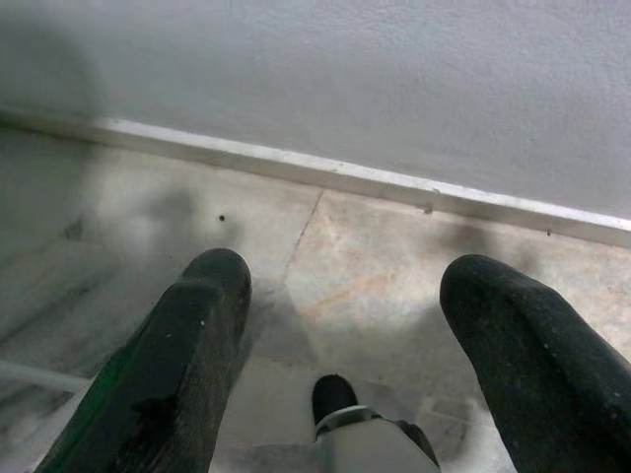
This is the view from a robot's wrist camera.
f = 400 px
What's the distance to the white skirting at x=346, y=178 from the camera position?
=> 24 in
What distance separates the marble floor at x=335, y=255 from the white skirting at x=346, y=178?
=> 5 in
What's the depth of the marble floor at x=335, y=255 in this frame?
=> 26 in
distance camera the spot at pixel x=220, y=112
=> 20 in
